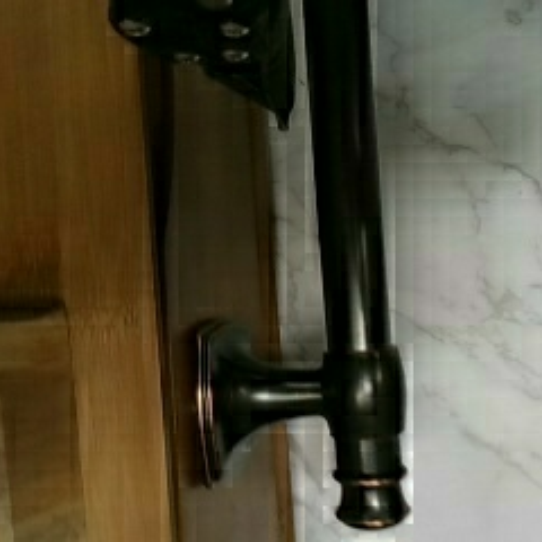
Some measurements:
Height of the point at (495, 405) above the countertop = 0.000 m
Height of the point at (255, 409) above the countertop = 0.088 m
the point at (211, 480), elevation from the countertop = 0.099 m
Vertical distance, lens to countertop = 0.303 m
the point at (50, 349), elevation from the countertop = 0.137 m
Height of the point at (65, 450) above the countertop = 0.135 m
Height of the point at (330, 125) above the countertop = 0.083 m
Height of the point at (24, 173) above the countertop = 0.128 m
